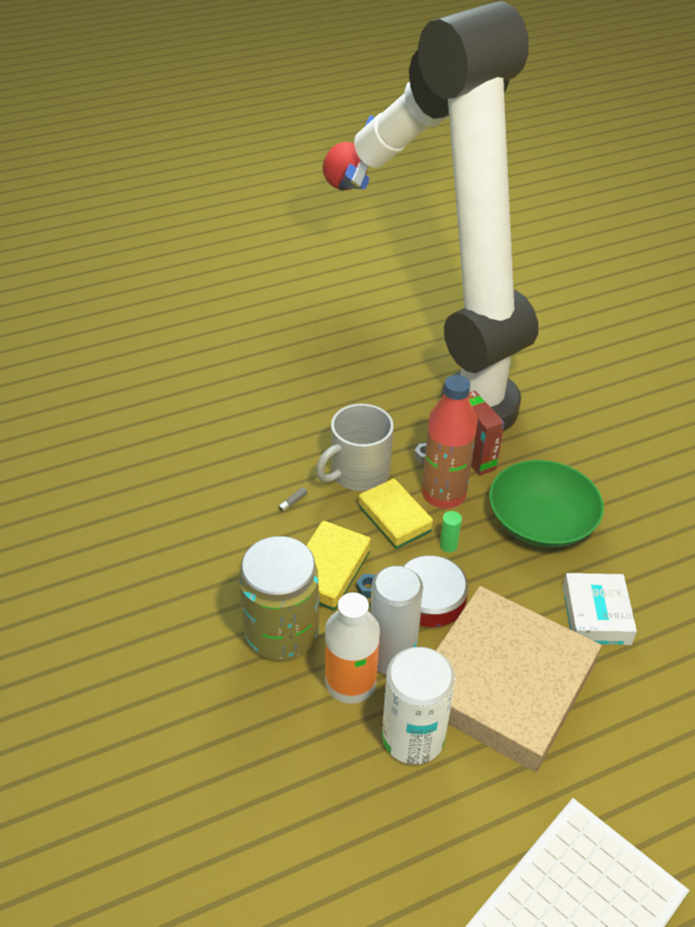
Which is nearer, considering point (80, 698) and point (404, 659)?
point (404, 659)

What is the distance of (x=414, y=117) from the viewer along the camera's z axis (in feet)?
4.088

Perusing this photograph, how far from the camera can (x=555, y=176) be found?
1867 mm

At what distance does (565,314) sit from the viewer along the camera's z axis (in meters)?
1.558

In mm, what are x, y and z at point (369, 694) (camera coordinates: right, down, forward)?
(24, 251, 1062)

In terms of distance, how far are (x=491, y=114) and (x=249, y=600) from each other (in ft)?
2.000

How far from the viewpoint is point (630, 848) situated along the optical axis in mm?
935

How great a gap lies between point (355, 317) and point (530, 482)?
436 millimetres

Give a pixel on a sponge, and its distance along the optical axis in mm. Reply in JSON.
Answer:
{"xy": [395, 513], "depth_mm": 1220}

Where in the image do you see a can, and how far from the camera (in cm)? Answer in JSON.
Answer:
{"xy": [396, 611], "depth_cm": 99.4}

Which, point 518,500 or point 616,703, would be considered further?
point 518,500

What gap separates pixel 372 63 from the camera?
2.216 meters

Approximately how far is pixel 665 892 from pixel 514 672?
0.826 feet

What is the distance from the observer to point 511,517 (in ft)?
4.085

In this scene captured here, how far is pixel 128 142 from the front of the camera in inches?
76.27

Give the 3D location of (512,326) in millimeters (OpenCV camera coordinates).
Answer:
(213, -176, 1259)

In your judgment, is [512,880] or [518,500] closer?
[512,880]

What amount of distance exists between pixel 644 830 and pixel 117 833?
20.35 inches

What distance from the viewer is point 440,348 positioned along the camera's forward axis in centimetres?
149.3
